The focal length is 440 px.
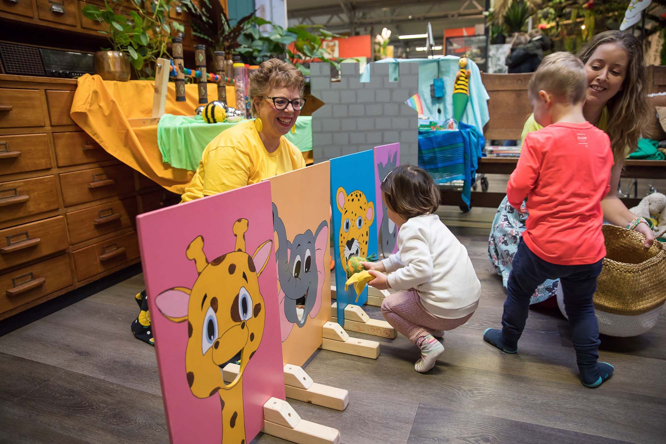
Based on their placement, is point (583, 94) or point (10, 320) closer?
point (583, 94)

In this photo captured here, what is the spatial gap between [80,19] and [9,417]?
78.5 inches

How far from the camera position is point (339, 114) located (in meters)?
2.68

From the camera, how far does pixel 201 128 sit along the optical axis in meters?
2.20

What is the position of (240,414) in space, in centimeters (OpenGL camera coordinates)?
(-24, -50, -115)

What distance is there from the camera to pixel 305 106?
354 centimetres

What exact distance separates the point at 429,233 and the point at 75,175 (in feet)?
5.90

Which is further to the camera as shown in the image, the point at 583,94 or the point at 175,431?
the point at 583,94

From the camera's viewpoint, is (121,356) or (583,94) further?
(121,356)

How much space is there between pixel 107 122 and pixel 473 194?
251 centimetres

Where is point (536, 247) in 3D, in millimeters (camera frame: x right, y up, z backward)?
(654, -82, -1417)

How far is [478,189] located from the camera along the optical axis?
15.2 ft

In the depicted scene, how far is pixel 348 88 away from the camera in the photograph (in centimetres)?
264

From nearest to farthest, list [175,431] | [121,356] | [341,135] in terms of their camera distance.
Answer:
[175,431]
[121,356]
[341,135]

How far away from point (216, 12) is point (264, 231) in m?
2.43

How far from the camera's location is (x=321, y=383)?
1526mm

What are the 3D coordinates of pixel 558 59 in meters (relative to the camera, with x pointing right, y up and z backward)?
(0.70, 0.50, -1.36)

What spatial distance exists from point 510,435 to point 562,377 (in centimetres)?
41

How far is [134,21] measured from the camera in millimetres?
2463

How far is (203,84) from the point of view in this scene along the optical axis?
2703 mm

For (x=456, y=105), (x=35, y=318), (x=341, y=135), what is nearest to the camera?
(x=35, y=318)

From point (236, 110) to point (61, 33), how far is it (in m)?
1.09

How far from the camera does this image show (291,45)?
12.9 feet
